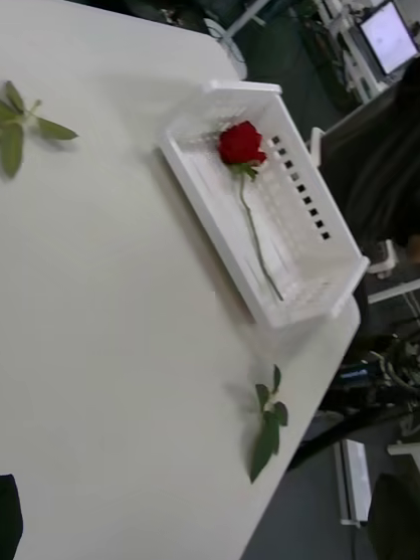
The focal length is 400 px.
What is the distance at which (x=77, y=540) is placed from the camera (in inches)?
12.60

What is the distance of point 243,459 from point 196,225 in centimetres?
33.2

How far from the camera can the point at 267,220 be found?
2.473ft

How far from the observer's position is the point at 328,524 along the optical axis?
1.888 m

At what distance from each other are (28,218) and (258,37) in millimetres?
4011

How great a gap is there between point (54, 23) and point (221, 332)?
1.546 ft

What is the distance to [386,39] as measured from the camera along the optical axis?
287.4cm

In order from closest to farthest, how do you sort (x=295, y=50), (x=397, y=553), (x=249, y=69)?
1. (x=397, y=553)
2. (x=249, y=69)
3. (x=295, y=50)

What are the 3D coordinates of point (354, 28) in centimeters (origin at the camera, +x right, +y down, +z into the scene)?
(103.6, -180.9, 289.7)

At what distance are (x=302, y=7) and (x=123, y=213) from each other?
4.834 meters

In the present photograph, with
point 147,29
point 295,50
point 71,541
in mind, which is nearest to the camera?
point 71,541

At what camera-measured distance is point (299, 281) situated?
75.9 cm

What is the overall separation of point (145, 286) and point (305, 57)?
495.3 centimetres

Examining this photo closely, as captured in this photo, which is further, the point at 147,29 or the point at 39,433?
the point at 147,29

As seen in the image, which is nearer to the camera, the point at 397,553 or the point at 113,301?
the point at 397,553

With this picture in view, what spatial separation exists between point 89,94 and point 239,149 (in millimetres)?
278

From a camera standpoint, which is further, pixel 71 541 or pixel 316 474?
pixel 316 474

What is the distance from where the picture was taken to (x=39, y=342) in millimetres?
357

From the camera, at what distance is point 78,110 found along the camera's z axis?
1.635ft

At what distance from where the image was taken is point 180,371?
1.541ft

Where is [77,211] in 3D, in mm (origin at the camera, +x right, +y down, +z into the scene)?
(-149, -77, 442)

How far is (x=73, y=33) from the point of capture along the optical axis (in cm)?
54.2

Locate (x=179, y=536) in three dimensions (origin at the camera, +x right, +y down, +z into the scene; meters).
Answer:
(-0.031, 0.262, 0.390)
